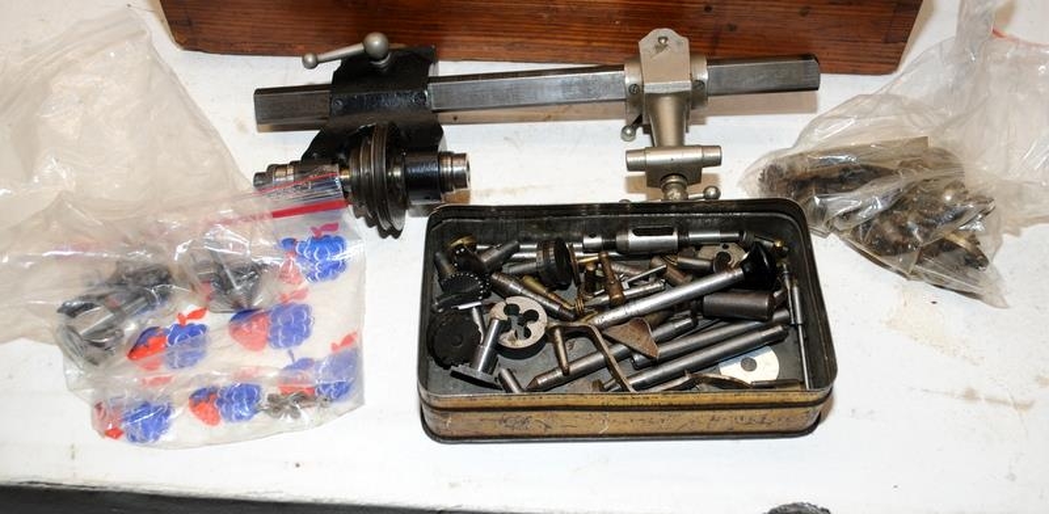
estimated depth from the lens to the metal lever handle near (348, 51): 77 centimeters
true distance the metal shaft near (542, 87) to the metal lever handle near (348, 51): 10 centimeters
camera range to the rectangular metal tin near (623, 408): 66 centimeters
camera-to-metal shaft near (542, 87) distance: 76 centimeters
